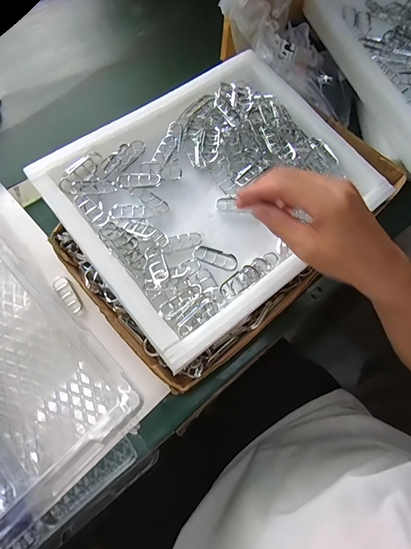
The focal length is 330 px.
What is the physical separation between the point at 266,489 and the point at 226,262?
0.26 meters

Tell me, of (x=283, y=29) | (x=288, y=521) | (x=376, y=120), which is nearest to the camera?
(x=288, y=521)

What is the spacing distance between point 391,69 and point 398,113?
92mm

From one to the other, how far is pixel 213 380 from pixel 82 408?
0.14 meters

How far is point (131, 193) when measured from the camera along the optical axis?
0.40 m

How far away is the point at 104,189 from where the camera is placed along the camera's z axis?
15.56 inches

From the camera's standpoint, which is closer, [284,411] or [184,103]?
[184,103]

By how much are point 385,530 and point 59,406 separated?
0.30 metres

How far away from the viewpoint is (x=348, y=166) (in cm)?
43.1

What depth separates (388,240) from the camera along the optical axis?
0.968 feet

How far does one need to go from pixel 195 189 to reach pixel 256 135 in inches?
4.24

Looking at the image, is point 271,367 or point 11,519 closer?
point 11,519

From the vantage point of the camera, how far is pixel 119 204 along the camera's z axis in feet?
1.28

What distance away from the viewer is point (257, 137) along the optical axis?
429mm

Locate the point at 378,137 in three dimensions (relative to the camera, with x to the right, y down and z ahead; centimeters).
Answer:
(25.4, -20.1, 49.0)

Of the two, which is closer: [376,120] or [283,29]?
[376,120]

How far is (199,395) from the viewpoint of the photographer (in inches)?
15.00

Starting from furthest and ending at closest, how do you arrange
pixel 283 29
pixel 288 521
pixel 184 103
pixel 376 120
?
1. pixel 283 29
2. pixel 376 120
3. pixel 184 103
4. pixel 288 521

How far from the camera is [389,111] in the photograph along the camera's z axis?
1.463 ft

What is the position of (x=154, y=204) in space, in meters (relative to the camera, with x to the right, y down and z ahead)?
(-0.061, -0.083, 0.399)

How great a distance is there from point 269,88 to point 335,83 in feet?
0.44

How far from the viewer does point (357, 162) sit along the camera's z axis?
425 millimetres

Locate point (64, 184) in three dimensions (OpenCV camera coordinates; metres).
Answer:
(-0.165, -0.105, 0.388)
